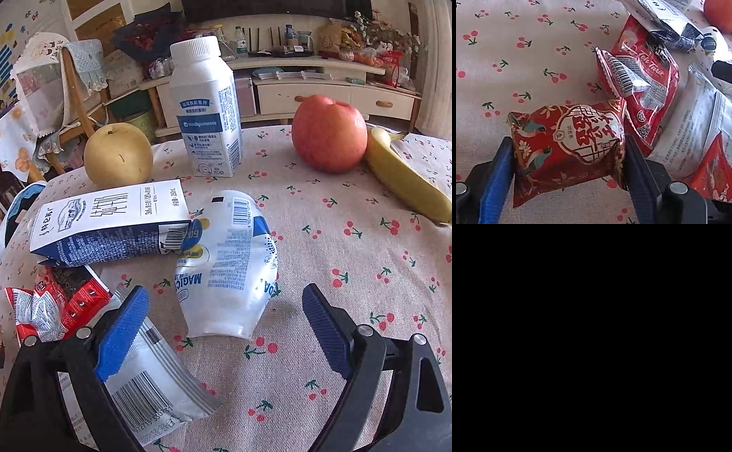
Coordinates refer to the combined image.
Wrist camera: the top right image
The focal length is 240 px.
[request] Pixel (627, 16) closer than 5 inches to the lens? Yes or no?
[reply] No.
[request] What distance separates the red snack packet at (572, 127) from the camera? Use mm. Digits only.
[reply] 110
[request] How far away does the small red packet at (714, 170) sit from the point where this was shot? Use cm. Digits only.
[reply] 14.4
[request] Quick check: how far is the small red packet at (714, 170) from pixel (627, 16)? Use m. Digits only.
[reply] 0.208
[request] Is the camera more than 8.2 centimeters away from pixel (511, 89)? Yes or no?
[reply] Yes.
